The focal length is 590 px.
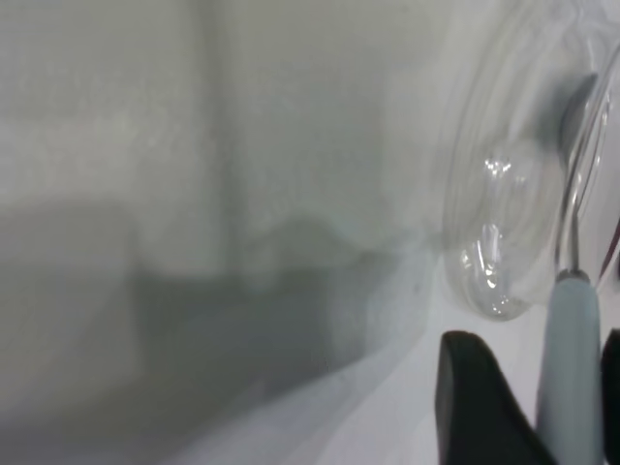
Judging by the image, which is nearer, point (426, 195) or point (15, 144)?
point (15, 144)

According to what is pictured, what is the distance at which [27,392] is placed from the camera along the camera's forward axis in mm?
78

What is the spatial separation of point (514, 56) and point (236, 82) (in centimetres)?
9.6

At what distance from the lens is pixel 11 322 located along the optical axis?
0.239 feet

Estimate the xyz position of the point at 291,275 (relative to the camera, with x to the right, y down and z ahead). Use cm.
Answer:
(-0.5, 0.7, 11.2)

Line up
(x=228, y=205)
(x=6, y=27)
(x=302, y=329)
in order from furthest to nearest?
(x=302, y=329) > (x=228, y=205) > (x=6, y=27)

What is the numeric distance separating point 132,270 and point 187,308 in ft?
0.044

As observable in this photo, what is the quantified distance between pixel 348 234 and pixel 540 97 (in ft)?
0.291

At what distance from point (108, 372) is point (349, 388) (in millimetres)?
68

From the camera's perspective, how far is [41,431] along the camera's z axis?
0.267 ft

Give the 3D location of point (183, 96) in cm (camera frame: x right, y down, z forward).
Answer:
(-1.8, -2.0, 8.3)

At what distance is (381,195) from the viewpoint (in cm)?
12.8

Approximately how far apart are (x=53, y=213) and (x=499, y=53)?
118mm

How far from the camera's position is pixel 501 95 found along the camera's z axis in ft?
0.514

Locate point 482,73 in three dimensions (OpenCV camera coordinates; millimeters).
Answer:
(41, -41, 146)

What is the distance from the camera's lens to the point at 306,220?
0.111m

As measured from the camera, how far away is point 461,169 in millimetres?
151

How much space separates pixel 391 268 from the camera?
14.0cm

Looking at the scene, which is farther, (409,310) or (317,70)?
(409,310)

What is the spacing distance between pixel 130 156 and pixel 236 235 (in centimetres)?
2.5

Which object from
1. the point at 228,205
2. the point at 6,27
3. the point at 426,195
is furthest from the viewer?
the point at 426,195

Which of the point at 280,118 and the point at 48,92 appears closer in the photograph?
the point at 48,92

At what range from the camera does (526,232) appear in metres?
0.196
